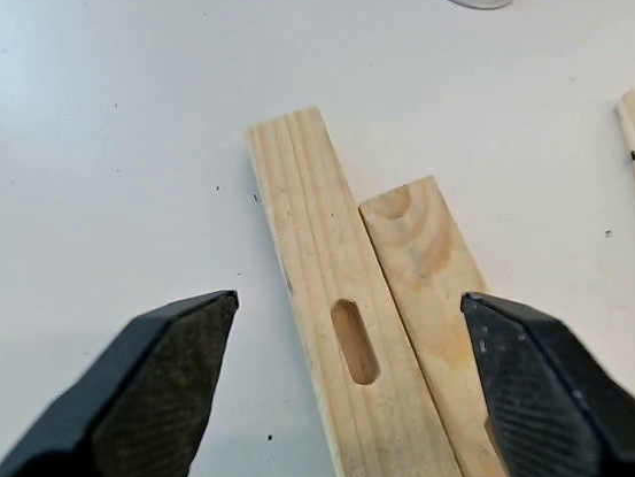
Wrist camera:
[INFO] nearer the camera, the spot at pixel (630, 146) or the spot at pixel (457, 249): The spot at pixel (457, 249).
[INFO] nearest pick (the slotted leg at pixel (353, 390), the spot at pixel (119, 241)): The slotted leg at pixel (353, 390).
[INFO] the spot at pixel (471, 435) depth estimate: 0.102m.
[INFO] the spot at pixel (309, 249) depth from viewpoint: 0.137m.
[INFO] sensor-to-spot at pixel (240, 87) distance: 0.208m.
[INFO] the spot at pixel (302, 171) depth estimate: 0.155m.
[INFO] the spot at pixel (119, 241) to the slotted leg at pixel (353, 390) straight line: 0.122m.
